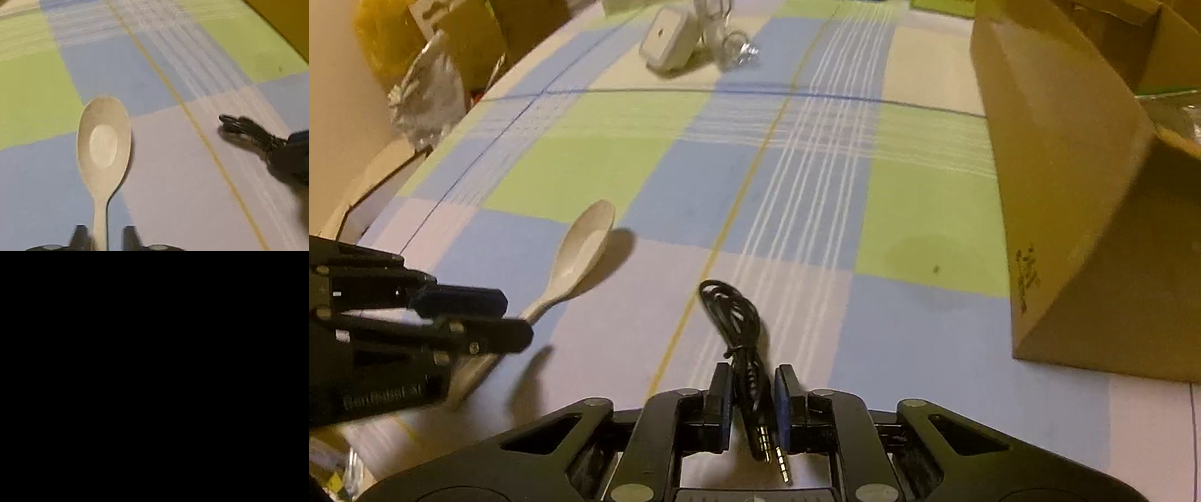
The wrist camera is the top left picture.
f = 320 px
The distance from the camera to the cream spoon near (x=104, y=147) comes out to 7.9 in.
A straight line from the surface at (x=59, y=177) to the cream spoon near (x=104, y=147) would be 1.3 in long.
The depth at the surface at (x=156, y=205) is 7.5 in.
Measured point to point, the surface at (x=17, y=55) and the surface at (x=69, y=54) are 1.8 in apart.
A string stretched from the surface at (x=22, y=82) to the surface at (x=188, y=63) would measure 5.5 in.
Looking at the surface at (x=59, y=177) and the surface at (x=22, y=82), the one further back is the surface at (x=22, y=82).
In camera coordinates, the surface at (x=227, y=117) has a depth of 8.9 in.
